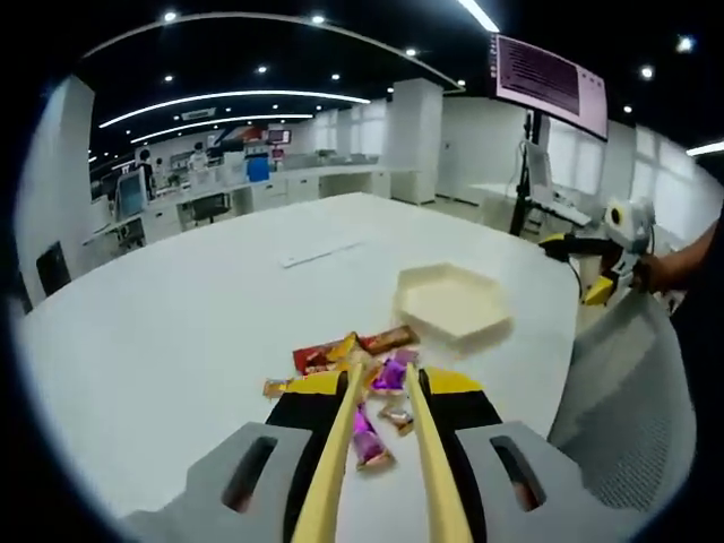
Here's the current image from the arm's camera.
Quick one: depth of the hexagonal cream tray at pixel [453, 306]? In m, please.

about 0.418 m

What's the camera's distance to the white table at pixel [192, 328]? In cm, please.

about 31.5 cm

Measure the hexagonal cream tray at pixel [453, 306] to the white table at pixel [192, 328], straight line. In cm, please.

about 47.6 cm

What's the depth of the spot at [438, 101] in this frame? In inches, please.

about 148.3 in

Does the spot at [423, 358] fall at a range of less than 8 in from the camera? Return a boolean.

false

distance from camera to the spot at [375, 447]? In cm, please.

about 18.3 cm

